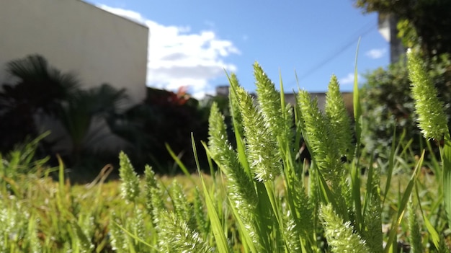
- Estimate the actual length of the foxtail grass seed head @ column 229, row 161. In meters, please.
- Maybe 0.055 m.
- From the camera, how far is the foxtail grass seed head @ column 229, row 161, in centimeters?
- It's roughly 35.0 cm from the lens.
